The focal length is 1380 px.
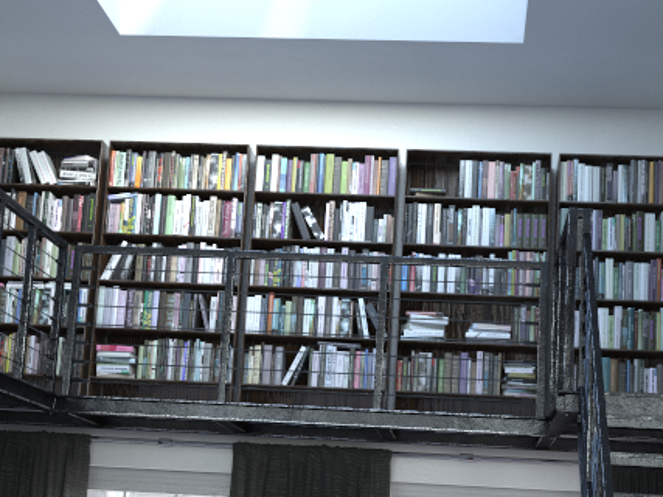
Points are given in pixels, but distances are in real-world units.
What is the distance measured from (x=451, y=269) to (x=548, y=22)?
1606mm

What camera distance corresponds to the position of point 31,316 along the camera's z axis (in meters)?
8.19

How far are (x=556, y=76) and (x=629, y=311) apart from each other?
141 cm

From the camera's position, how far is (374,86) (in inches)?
326

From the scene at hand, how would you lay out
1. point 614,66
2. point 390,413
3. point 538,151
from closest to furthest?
1. point 390,413
2. point 614,66
3. point 538,151

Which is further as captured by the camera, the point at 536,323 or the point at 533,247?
the point at 533,247

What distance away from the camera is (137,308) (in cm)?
815

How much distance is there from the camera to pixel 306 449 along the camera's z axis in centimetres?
803

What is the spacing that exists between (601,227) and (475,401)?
4.11 ft

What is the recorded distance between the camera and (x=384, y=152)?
826 centimetres

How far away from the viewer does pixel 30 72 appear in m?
8.40

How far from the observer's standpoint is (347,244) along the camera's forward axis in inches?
320

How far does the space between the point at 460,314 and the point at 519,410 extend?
0.67m

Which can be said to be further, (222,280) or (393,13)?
(222,280)

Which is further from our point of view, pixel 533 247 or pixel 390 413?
pixel 533 247

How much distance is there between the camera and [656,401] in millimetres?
5913

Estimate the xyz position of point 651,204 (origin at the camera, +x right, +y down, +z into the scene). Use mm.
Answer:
(1851, -254, 7964)

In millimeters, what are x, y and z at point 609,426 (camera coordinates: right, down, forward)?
(1181, 756, 5810)

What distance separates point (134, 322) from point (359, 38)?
2137mm

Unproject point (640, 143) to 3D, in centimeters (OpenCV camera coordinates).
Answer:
(187, -63, 835)

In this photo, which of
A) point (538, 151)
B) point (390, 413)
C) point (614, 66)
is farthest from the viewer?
point (538, 151)

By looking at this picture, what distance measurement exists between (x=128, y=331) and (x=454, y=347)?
1.93 meters

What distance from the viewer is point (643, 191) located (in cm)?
801
